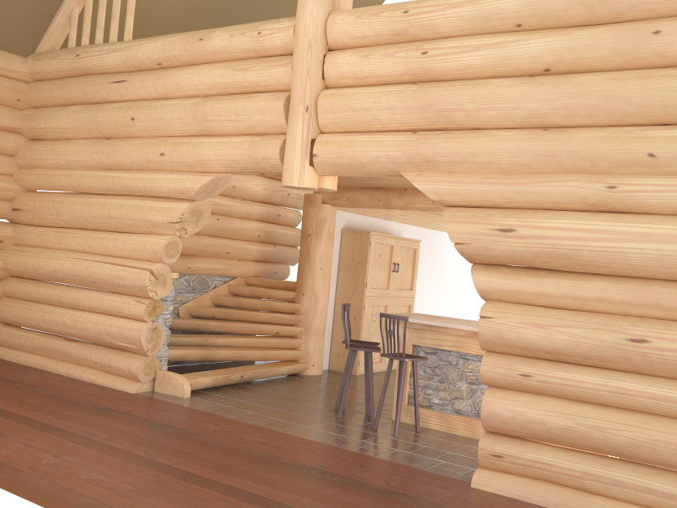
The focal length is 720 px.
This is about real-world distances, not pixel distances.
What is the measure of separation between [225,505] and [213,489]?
1.18 feet

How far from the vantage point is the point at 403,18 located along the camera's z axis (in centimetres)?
709

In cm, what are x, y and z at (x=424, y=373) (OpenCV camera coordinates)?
(103, 143, 860)

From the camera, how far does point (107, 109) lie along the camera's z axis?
31.1ft

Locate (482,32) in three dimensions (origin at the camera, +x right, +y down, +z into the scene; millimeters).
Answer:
(1348, -2069, 6754)

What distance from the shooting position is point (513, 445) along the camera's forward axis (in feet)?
20.3

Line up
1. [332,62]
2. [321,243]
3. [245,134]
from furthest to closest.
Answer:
[321,243] → [245,134] → [332,62]

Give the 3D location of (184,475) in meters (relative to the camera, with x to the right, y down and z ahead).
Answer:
(-1.25, 1.80, 5.83)

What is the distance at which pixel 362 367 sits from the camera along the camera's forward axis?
12056 millimetres

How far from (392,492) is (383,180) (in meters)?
5.11

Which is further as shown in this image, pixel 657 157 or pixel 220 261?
pixel 220 261

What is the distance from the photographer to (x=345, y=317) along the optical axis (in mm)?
8489

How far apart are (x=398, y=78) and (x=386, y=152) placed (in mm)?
789

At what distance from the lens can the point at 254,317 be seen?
37.4 ft

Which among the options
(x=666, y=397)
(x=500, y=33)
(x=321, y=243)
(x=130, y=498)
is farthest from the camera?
(x=321, y=243)

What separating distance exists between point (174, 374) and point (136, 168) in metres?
2.66

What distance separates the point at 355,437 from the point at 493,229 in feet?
9.17

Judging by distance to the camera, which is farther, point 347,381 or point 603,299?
point 347,381

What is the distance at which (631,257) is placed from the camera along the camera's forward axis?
5702mm

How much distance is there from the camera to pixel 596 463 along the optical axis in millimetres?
5805

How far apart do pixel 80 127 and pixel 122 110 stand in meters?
0.89

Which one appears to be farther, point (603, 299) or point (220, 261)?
point (220, 261)

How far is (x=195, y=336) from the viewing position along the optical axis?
10.5 m
